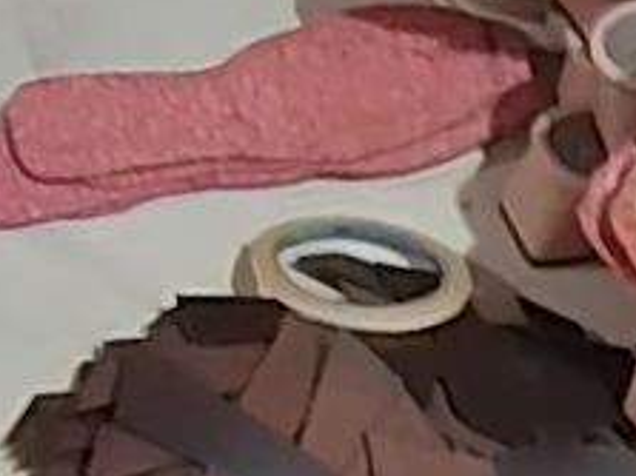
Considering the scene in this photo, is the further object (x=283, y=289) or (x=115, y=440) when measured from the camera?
(x=283, y=289)

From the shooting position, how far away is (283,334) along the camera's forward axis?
696mm

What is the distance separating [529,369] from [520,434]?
0.132 feet

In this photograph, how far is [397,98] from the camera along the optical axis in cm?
82.0

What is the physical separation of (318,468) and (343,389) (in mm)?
35

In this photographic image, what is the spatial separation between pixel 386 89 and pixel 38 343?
0.723ft

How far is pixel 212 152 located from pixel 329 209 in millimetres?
63

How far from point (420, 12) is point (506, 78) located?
0.057 m

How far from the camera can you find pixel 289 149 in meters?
0.797

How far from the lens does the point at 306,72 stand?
0.820m

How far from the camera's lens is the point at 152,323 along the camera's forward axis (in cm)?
74.1

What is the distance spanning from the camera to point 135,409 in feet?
2.218

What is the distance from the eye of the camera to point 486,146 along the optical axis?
0.828m

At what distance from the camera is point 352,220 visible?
0.786 m

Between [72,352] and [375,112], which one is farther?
[375,112]

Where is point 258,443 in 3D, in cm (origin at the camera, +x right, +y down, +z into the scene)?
(-2.4, 8.2, 65.6)

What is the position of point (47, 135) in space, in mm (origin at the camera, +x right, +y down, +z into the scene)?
(-130, -49, 779)

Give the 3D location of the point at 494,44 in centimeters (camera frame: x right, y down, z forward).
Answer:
(9.4, -10.3, 85.9)

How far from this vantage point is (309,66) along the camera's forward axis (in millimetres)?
822

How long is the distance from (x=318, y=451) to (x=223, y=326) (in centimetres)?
9.2
